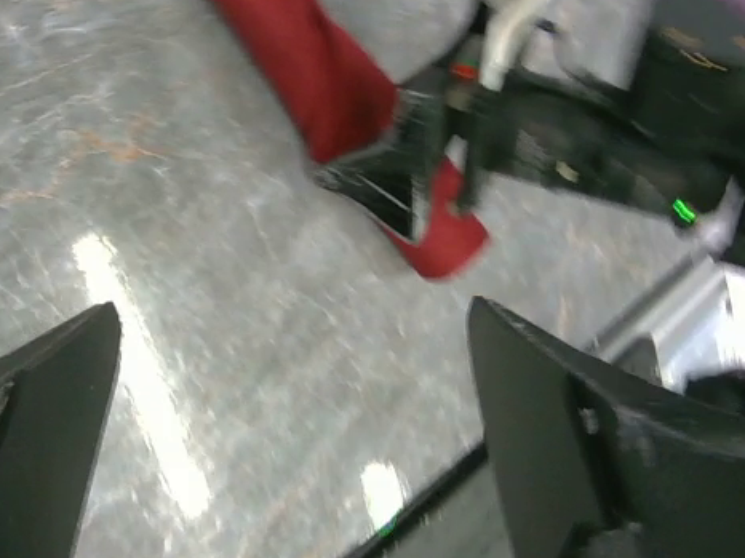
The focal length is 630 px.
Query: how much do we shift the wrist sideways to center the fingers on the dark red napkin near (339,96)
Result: Something like 0.026 m right.
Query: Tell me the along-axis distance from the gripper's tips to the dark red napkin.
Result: About 0.222 m along the axis.
